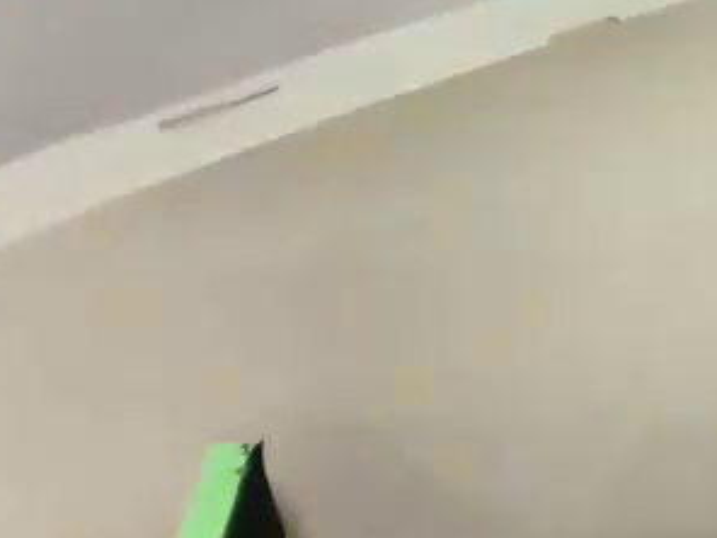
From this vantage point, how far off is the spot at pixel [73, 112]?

That's 56.4cm.

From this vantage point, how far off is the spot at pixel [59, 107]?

That's 57.1cm.

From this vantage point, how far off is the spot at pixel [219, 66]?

That's 56.1cm.

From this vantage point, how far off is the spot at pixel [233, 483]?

That's 12.7cm.

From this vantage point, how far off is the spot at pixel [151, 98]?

That's 55.3cm.

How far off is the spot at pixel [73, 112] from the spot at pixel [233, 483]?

Roughly 48.9cm in a straight line.

